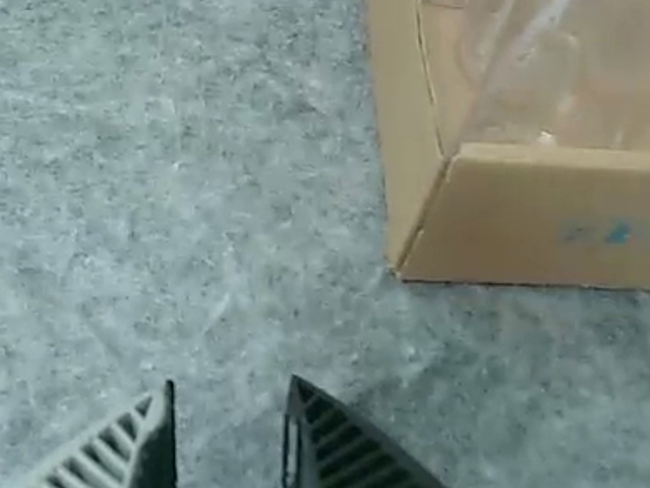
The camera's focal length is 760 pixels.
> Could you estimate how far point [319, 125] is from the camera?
197 millimetres.
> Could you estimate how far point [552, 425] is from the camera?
172 millimetres.
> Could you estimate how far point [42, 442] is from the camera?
151 millimetres.
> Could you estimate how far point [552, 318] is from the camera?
183 millimetres.
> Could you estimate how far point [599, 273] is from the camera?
183 millimetres.
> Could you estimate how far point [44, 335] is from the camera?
161 millimetres.
